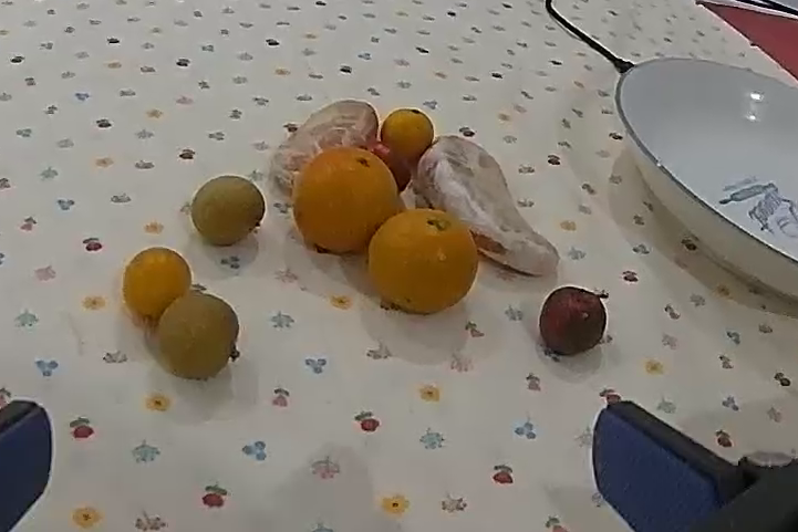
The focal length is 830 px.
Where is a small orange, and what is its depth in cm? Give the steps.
Pixel: (344, 190)
Opposite edges: (304, 238), (379, 158)
Apparent span = √((379 - 304)² + (238 - 158)²) = 110 px
Physical span ≈ 4.1 cm
Distance = focal length × physical span / apparent span = 830 × 4.1 / 110 = 30.9 cm
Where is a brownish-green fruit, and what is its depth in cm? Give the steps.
Pixel: (197, 331)
Opposite edges: (197, 291), (197, 378)
Apparent span = 378 - 291 = 87 px
Physical span ≈ 2.7 cm
Distance = focal length × physical span / apparent span = 830 × 2.7 / 87 = 25.8 cm
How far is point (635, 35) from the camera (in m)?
0.563
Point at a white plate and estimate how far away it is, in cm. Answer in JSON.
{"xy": [768, 176], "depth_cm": 41.8}
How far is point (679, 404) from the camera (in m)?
0.275
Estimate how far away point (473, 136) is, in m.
0.408
